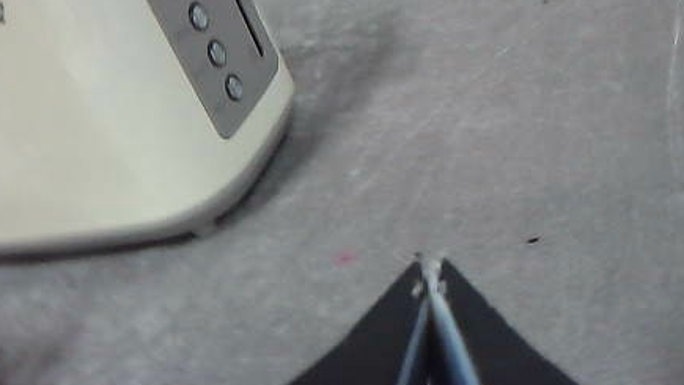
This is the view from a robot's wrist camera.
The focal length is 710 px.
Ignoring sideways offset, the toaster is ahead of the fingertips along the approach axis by 8.1in.
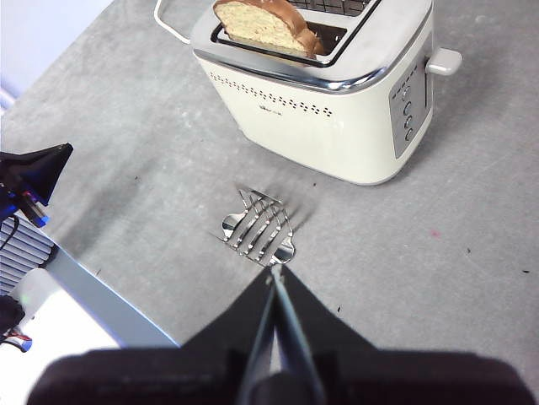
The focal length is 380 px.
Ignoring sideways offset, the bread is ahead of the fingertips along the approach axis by 10.9in.
